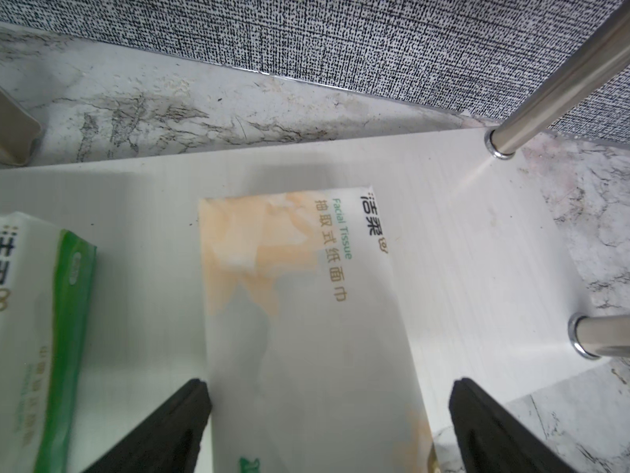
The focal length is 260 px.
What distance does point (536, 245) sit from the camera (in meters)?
0.203

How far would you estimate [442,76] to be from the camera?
33.0 cm

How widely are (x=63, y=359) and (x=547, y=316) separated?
0.958 feet

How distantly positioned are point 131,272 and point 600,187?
47.7cm

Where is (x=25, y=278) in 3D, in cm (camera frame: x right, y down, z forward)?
(-11.9, 1.6, 11.3)

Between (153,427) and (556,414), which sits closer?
(153,427)

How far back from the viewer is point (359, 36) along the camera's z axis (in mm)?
305

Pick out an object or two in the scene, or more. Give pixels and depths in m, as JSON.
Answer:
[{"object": "white tissue box", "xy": [307, 328], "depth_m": 0.105}]

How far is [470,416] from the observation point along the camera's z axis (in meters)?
0.079

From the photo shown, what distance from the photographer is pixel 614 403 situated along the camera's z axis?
0.231 meters

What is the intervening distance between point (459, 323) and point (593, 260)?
23.0 cm

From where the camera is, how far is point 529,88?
33.8 centimetres

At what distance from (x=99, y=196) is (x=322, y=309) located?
156mm

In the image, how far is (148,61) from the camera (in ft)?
0.931

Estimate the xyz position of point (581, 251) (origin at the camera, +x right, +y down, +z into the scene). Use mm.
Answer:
(288, 15, 274)

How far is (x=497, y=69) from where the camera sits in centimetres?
33.7

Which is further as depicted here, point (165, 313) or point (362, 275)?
point (165, 313)

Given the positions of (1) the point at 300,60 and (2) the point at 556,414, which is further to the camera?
(1) the point at 300,60
